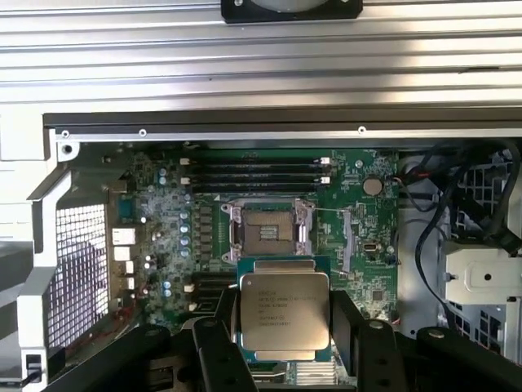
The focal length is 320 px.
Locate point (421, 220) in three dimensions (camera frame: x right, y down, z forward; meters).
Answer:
(0.185, 0.024, 0.368)

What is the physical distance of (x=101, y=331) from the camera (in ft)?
0.990

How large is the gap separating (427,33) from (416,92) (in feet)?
0.222

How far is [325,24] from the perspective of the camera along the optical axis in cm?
36.8

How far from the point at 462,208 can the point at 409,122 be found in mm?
173

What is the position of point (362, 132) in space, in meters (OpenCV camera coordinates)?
(0.064, -0.042, 0.200)

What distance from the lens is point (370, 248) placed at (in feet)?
1.126

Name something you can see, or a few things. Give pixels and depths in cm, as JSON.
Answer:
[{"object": "cpu", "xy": [283, 315], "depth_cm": 13.7}, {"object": "open socket", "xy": [271, 231], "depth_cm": 35.0}]

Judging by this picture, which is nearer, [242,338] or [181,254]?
[242,338]

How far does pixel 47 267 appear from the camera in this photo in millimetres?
221

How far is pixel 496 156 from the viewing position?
0.946 ft

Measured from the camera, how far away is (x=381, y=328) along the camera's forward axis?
3.93 inches

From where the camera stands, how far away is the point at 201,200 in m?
0.357

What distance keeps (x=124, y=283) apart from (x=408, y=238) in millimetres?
322

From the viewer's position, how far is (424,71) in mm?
367

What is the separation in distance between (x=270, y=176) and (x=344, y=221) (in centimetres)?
9.5

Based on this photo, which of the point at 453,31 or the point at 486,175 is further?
the point at 453,31

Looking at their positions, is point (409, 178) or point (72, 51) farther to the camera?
point (72, 51)
